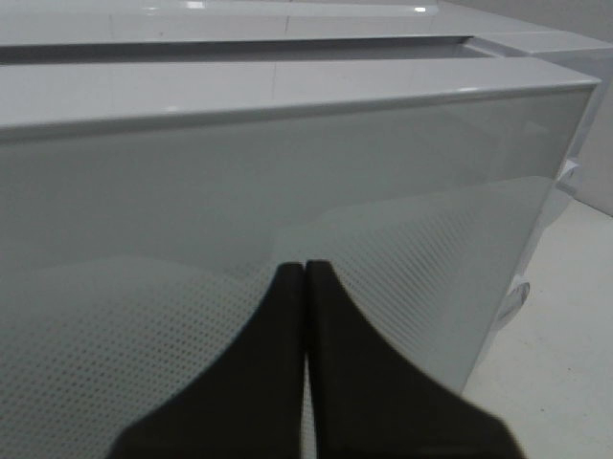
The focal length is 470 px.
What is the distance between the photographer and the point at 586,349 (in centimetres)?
40.2

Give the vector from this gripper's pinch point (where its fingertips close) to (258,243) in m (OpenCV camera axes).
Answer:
(-0.012, -0.023, 0.001)

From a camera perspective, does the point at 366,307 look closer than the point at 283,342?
No

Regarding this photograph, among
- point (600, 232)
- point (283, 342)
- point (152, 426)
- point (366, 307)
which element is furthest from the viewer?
point (600, 232)

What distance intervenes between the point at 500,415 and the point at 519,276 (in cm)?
22.6

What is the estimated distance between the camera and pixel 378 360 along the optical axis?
7.5 cm

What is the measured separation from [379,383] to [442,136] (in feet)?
0.293

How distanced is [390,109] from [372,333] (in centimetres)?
6.2

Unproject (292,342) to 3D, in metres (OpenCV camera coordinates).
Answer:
(-0.002, 0.023, 0.081)

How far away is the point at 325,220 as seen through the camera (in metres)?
0.130

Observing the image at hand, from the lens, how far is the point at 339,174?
0.409 ft

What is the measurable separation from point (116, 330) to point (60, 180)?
0.132 feet

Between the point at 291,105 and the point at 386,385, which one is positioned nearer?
the point at 386,385

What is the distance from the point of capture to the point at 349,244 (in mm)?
140

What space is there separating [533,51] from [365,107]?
4.05 inches

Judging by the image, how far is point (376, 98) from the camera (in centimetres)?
11.9

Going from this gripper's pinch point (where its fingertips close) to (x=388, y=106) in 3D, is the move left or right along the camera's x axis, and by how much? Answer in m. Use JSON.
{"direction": "right", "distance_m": 0.022}

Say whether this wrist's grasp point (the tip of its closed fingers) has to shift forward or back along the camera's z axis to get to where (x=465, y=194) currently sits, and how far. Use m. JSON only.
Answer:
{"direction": "forward", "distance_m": 0.039}

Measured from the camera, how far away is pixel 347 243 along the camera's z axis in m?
0.140

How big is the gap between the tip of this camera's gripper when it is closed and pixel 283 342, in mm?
41

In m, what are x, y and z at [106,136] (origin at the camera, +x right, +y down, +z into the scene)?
(-0.038, -0.014, 0.091)

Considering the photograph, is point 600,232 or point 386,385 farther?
point 600,232

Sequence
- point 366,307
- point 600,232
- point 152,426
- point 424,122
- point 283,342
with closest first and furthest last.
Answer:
point 152,426, point 283,342, point 424,122, point 366,307, point 600,232

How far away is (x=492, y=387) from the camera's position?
0.354 meters

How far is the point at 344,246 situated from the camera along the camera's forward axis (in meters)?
0.139

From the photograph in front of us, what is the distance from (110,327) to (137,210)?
31mm

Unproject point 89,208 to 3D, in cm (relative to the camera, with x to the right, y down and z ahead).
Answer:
(-4.3, 0.0, 9.6)
